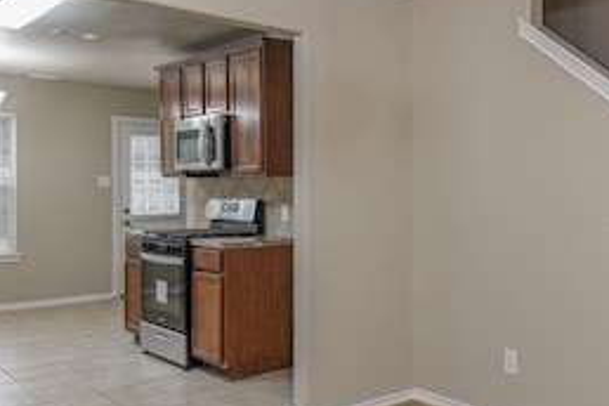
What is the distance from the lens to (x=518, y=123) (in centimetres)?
342

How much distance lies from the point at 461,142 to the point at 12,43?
408 cm

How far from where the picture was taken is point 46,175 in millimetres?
7991

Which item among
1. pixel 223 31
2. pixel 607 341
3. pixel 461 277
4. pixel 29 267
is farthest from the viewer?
pixel 29 267

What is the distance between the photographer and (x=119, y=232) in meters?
8.42

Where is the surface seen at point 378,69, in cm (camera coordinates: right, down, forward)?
(43, -74, 389)

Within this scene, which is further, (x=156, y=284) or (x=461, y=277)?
(x=156, y=284)

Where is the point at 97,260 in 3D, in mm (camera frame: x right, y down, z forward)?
(-2248, 656, 8316)

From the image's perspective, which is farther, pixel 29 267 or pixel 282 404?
pixel 29 267

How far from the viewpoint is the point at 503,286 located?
138 inches

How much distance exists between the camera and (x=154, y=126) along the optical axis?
28.5 feet

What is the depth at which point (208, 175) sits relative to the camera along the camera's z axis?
19.5 ft

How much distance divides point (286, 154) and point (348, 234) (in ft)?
4.17

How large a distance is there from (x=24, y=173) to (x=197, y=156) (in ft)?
10.2

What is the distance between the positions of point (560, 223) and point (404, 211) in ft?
3.36

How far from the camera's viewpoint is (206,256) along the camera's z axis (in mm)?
4814

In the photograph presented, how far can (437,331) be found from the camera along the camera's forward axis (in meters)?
3.90

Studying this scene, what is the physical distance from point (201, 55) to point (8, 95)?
3005 millimetres

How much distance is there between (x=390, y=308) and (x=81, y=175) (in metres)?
5.22

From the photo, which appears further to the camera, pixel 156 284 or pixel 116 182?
pixel 116 182

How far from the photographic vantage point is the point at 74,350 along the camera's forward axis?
18.9 ft

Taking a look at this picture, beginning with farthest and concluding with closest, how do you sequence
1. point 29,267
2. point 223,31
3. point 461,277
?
point 29,267, point 223,31, point 461,277

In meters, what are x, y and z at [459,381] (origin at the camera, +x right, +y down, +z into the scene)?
(0.87, 0.99, 3.77)
